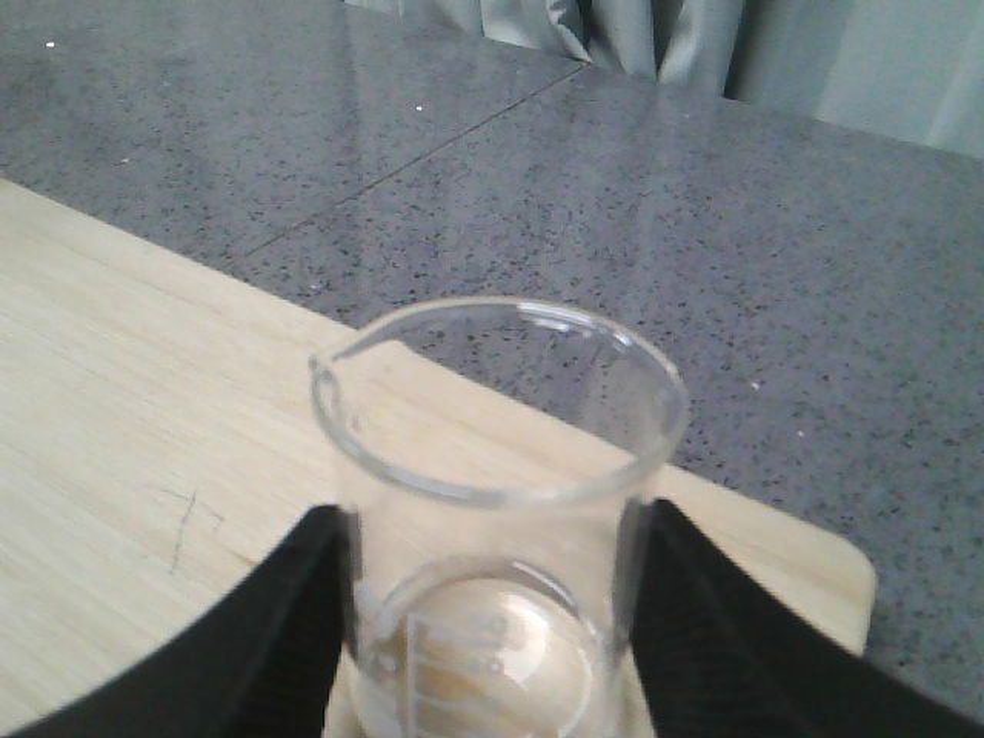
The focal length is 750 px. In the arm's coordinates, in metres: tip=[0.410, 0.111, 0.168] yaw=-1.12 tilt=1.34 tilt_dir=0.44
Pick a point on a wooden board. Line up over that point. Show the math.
Wooden board: at (165, 452)
Spot straight below the gripper: (489, 731)
Error right in the picture ≈ -0.073 m
Error up in the picture ≈ 0.050 m
Picture right, in the arm's axes = (cos(yaw), sin(yaw)) = (cos(-1.12), sin(-1.12)) = (0.436, -0.900)
Picture up, in the arm's axes = (-sin(yaw), cos(yaw)) = (0.900, 0.436)
Move = error right · picture right + error up · picture up = -0.073 · (0.436, -0.900) + 0.050 · (0.900, 0.436) = (0.013, 0.087) m
Goal = tip + move = (0.410, 0.111) + (0.013, 0.087) = (0.423, 0.198) m
Distance to move = √(0.013² + 0.087²) = 0.088 m
Lined up before moving (within 0.02 m)? 0.088 ≥ 0.02, so no
